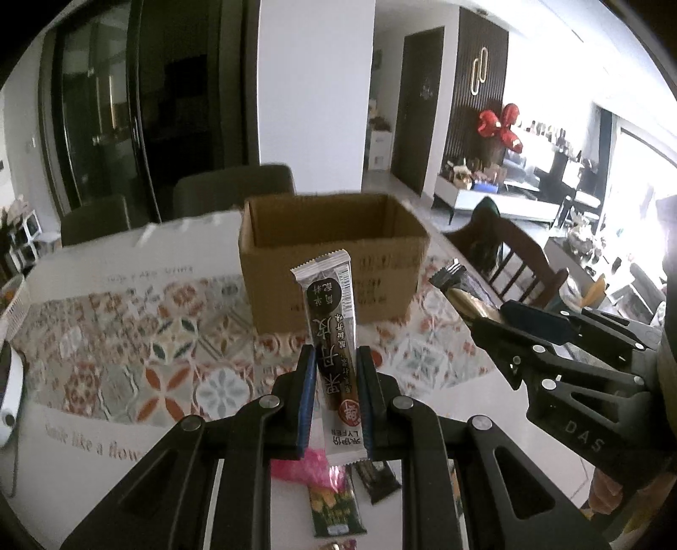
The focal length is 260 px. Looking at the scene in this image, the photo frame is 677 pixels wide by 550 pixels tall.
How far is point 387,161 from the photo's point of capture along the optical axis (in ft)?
10.96

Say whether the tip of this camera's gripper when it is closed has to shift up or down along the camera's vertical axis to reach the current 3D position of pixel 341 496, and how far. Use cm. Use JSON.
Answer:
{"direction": "down", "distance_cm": 17.5}

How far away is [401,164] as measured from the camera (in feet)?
10.11

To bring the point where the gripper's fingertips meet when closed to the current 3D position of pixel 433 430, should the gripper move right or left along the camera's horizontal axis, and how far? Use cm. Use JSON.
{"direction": "right", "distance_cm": 2.9}

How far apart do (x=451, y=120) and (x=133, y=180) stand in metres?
2.67

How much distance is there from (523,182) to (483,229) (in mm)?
2804

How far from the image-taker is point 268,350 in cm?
34.9

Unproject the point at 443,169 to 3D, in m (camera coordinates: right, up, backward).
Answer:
(1.088, 1.196, -2.265)

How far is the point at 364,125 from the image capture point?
4.080ft

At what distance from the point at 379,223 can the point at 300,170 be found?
1.10m

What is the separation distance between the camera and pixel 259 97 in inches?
39.95

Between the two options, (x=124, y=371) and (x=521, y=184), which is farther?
(x=521, y=184)

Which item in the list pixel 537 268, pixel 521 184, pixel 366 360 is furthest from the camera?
pixel 521 184

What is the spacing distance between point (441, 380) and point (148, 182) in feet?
5.78

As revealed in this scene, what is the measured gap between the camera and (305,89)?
3.409ft

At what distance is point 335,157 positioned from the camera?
4.413 feet

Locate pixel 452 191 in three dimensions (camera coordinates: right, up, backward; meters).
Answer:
(1.082, 0.884, -2.111)

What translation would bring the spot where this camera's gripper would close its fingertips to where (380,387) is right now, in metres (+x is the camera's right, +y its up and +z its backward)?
(0.017, -0.002, 0.041)

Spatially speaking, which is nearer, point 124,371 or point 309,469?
point 309,469

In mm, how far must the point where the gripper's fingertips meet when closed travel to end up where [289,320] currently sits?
229

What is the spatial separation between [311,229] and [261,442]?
1.255 ft

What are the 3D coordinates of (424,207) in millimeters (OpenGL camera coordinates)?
(942, 844, -2551)

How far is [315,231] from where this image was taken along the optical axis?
42.2 centimetres

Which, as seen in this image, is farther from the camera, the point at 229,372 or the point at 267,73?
the point at 267,73

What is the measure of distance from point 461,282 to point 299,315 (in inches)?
9.29

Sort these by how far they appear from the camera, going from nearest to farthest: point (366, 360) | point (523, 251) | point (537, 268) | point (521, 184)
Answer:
point (366, 360) → point (537, 268) → point (523, 251) → point (521, 184)

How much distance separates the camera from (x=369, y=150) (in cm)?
323.3
